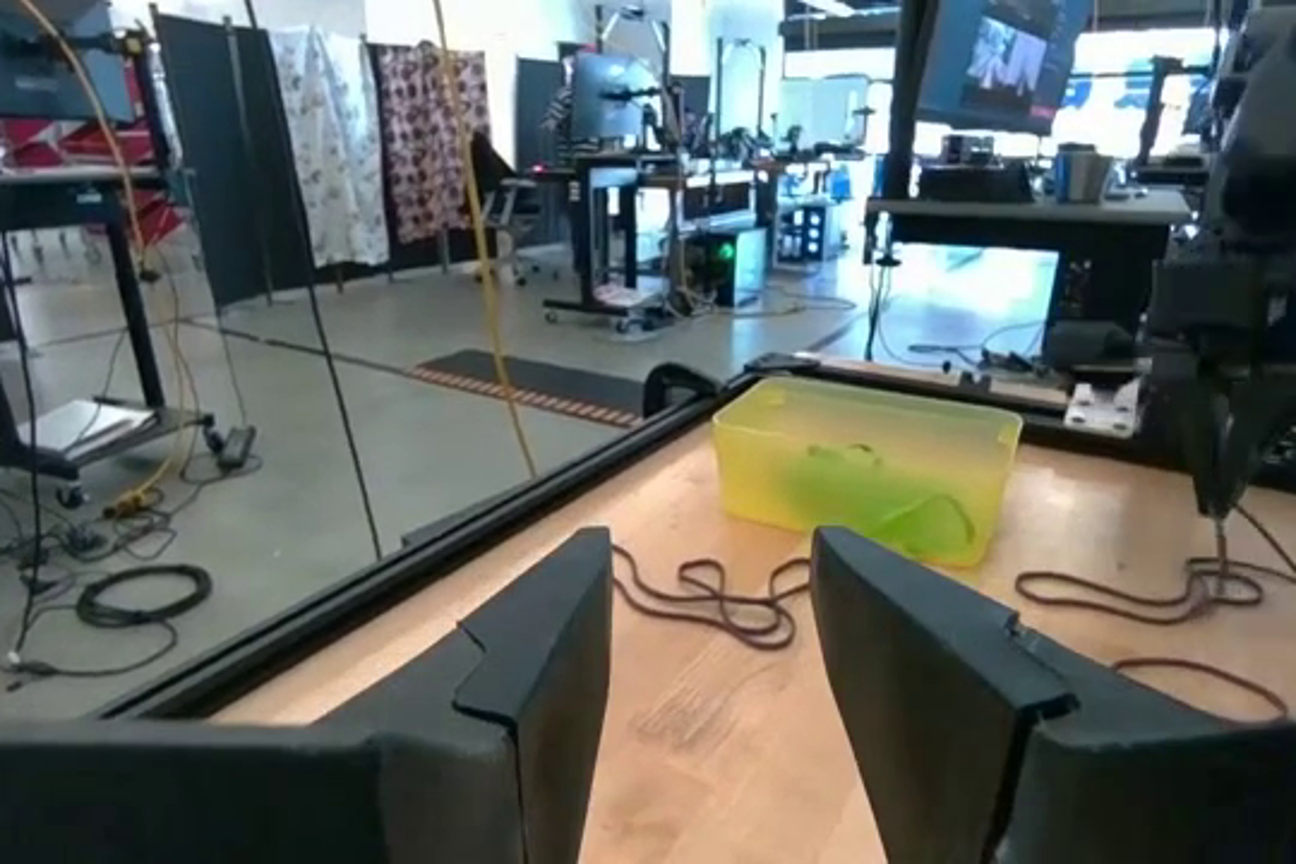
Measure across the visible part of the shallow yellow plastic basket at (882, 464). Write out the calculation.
Real size ≈ 17.2 cm
Edge pixels: (717, 445), (1001, 492)
Apparent size = √((1001 - 717)² + (492 - 445)²) = 288 px
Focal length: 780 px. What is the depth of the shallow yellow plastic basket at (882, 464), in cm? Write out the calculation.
Depth = focal length · real size / apparent size = 780 · 17.2 / 288 = 46.6 cm
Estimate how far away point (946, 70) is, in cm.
111.9
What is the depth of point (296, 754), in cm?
3.5
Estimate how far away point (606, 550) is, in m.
0.10
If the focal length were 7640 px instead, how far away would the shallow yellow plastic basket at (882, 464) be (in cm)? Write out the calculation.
Depth = focal length · real size / apparent size = 7640 · 17.2 / 288 = 456.3 cm
